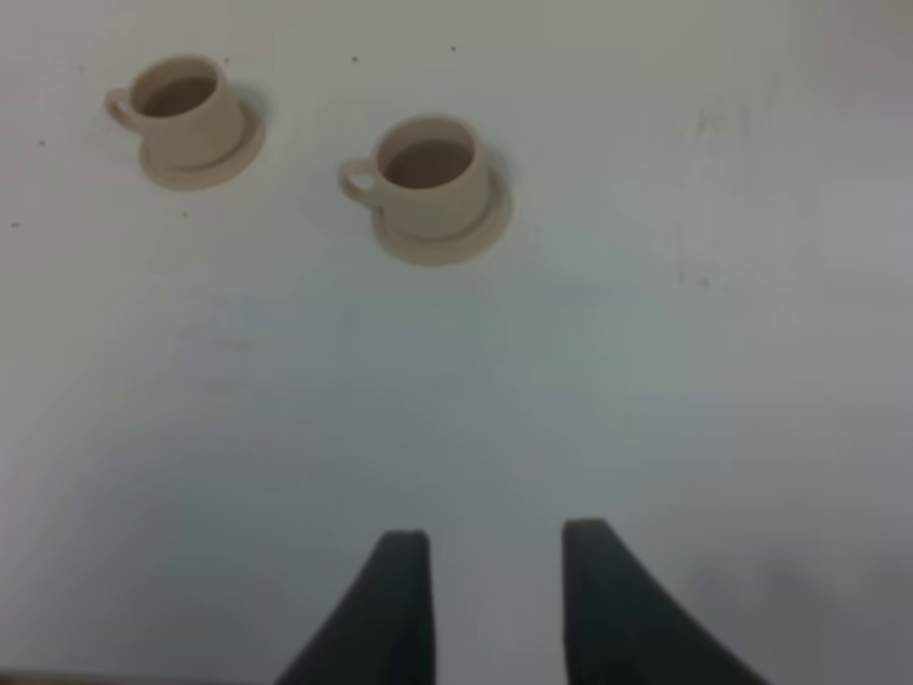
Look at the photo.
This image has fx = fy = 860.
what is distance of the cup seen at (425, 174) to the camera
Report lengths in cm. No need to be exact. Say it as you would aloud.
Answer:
thirty-nine centimetres
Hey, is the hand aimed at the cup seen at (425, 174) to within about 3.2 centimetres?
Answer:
yes
